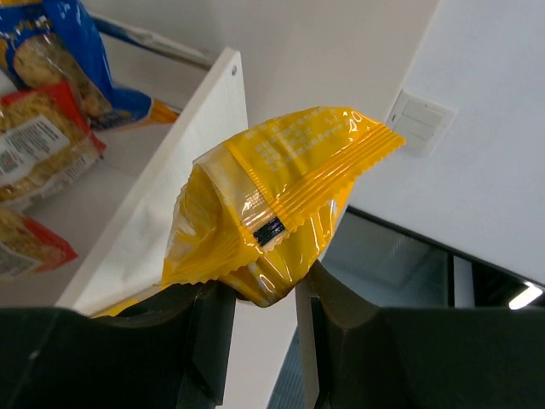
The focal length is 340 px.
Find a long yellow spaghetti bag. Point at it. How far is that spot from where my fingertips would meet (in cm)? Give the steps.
Where the fingertips would meet: at (266, 245), depth ≈ 14.9 cm
Long yellow spaghetti bag: at (261, 199), depth ≈ 10.1 cm
Forward = object depth - fingertip depth = 10.1 - 14.9 = -4.8 cm
Right of the fingertips ≈ 0.0 cm
Down from the fingertips ≈ -2.0 cm
Total distance = sqrt(forward^2 + right^2 + down^2) = sqrt((-4.8)^2 + 0.0^2 + (-2.0)^2) = 5.2 cm
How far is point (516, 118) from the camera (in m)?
0.460
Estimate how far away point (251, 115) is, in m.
0.579
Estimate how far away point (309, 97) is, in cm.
51.8
